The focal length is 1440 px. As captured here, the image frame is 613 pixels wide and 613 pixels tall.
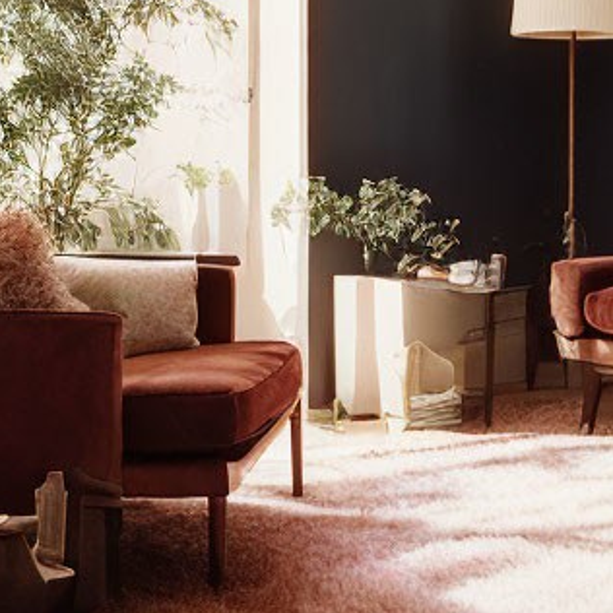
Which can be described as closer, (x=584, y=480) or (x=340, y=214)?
(x=584, y=480)

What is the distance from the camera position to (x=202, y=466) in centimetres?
289

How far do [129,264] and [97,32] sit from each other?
3.13 feet

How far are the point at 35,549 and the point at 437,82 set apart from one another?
276 centimetres

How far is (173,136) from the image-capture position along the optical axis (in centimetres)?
483

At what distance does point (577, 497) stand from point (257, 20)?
2019mm

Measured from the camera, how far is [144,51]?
4.76m

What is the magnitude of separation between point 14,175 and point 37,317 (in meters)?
1.48

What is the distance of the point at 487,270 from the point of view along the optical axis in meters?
4.47

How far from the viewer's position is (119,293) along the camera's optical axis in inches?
135

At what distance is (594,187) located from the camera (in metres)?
5.52

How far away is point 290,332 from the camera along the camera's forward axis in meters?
4.78

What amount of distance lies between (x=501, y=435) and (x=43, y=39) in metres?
1.74

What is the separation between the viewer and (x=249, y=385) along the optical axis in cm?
295

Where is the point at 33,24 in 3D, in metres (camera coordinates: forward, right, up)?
(4.06, -0.76, 0.79)

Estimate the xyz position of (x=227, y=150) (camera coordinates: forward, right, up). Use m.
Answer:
(4.79, -0.26, 0.52)

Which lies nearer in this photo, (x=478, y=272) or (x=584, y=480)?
(x=584, y=480)

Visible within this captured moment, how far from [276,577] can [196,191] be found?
2.00 metres

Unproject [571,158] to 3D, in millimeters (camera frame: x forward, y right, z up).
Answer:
(4962, 923, 515)

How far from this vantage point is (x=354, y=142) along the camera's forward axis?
191 inches
